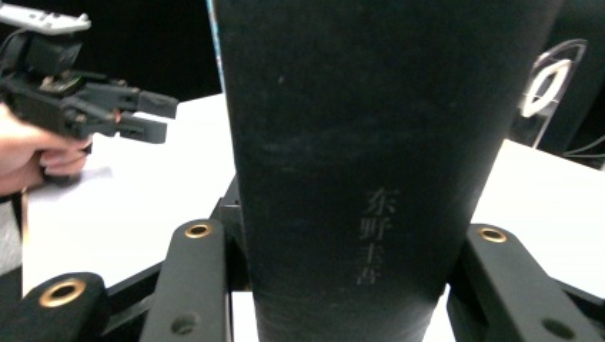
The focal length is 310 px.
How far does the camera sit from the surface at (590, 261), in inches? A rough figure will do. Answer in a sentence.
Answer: From the lens, the surface at (590, 261) is about 10 in away.
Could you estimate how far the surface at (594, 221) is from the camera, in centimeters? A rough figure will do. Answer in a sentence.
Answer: The depth of the surface at (594, 221) is 29 cm.
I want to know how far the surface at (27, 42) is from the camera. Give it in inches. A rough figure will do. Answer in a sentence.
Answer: The estimated depth of the surface at (27, 42) from the camera is 10 in.
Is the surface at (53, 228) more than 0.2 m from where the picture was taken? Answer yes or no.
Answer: yes
